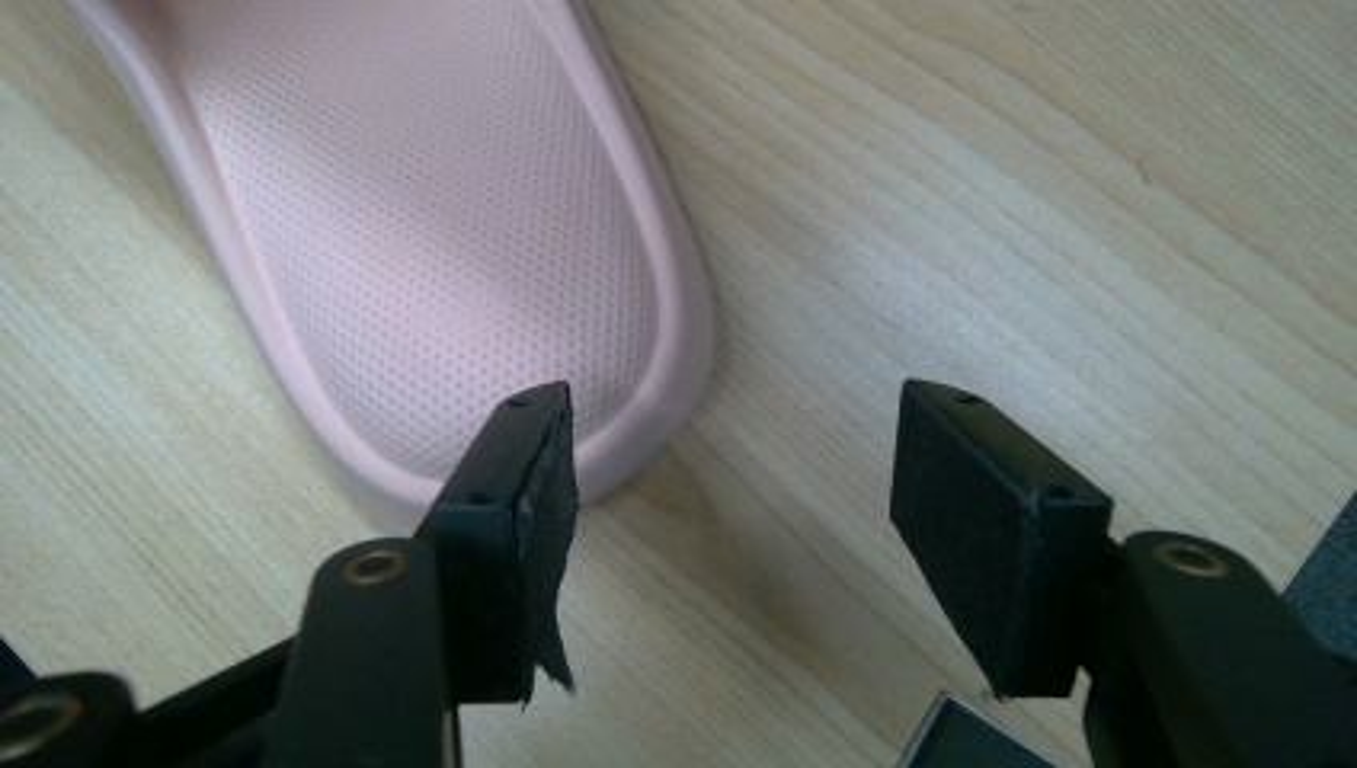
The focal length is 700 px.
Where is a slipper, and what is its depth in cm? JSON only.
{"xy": [401, 139], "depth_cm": 13.2}
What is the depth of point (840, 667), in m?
0.145
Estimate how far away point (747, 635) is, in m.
0.146
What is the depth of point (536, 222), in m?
0.128
